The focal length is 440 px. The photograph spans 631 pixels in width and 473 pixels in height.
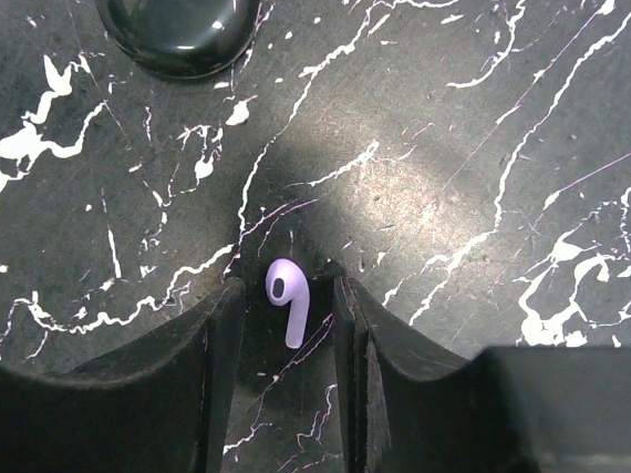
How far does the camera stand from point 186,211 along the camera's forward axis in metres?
0.152

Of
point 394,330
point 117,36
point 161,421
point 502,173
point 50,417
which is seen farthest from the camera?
point 502,173

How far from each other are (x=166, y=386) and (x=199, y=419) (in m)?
0.025

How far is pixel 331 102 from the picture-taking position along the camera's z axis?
14.8 centimetres

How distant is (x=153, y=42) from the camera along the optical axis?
0.126 metres

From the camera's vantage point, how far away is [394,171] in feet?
0.495

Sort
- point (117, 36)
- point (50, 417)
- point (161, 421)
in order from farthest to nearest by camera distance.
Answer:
point (117, 36) → point (161, 421) → point (50, 417)

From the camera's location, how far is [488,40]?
0.476 feet

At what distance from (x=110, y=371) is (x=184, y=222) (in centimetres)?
9.0

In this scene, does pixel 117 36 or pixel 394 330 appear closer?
pixel 394 330

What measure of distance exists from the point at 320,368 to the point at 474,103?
108mm

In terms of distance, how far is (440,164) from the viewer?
0.495ft

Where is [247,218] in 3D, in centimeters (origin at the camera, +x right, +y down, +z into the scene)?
(-2.4, -0.6, 15.3)

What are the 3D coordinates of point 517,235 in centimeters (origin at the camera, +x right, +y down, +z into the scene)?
(7.2, 0.0, 15.5)

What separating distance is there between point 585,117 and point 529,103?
20 mm

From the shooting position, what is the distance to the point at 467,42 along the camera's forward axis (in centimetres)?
14.5

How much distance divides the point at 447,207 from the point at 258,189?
0.218 feet

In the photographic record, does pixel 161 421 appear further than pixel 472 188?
No

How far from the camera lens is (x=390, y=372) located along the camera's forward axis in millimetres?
64

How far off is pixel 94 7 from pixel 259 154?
73 millimetres

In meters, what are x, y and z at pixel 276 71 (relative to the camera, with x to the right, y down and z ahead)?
(-0.013, -0.055, 0.146)

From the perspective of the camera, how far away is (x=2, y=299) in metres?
0.156

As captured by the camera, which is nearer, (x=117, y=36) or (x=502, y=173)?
(x=117, y=36)
